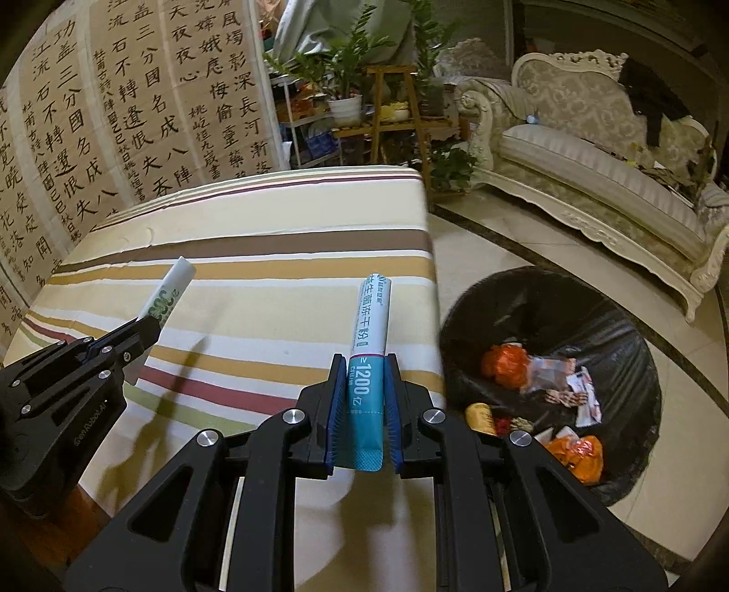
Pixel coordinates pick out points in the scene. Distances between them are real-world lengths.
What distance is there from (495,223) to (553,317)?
1.17 meters

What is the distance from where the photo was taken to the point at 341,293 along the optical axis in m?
0.20

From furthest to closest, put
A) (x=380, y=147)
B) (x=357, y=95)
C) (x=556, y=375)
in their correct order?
(x=380, y=147) > (x=357, y=95) > (x=556, y=375)

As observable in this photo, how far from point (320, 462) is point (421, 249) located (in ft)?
0.63

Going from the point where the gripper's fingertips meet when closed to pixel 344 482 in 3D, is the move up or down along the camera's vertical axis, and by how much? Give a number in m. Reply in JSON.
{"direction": "down", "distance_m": 0.053}

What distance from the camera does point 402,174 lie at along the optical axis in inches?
13.49

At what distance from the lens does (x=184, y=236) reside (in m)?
0.29

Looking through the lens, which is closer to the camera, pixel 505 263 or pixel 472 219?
pixel 505 263

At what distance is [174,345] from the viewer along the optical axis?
0.18 m

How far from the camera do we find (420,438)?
7.2 centimetres

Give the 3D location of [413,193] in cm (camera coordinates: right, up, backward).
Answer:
(5.4, 11.5, -30.2)

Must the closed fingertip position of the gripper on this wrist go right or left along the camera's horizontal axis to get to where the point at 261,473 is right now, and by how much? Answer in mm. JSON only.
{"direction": "left", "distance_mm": 26}

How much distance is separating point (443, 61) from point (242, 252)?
10.126 feet

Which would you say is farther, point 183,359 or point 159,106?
point 159,106

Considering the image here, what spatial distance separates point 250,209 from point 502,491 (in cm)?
35.4

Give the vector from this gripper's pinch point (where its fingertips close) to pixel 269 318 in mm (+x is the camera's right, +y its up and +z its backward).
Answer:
(-70, 20, -62)

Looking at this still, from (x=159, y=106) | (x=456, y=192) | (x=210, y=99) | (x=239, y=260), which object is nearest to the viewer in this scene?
(x=239, y=260)

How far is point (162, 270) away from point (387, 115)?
1167 mm

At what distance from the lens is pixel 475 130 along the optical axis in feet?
4.22

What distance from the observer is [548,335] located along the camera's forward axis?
32.2 centimetres

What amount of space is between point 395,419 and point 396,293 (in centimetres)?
12.0

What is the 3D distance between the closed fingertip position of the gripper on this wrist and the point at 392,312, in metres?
0.06

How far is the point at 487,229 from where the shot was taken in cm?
129.4

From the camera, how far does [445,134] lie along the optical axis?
7.294 feet

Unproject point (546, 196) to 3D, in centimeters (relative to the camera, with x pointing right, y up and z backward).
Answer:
(94.4, 51.3, -118.1)

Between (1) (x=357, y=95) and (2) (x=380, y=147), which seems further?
(2) (x=380, y=147)

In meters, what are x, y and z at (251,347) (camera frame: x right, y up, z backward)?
(-0.076, -0.035, -0.174)
